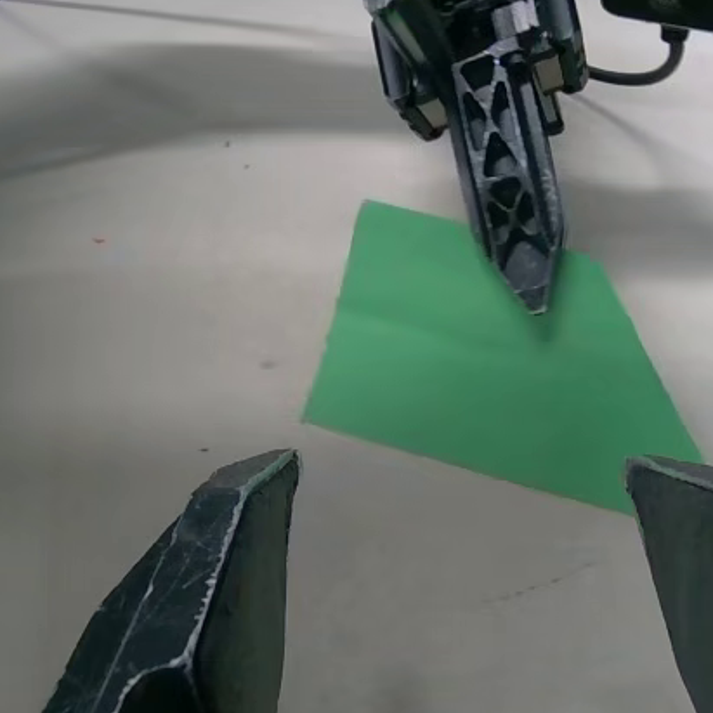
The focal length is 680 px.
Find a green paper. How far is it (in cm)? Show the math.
Location: (441, 370)
Opposite edges: (338, 311), (672, 403)
Apparent size = sqrt((672 - 338)^2 + (403 - 311)^2) = 346 px
Physical size: about 11.4 cm
Depth = focal length * physical size / apparent size = 680 * 11.4 / 346 = 22.4 cm
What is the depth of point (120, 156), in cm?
25.7
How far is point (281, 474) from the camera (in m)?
0.093
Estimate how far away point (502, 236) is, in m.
0.233
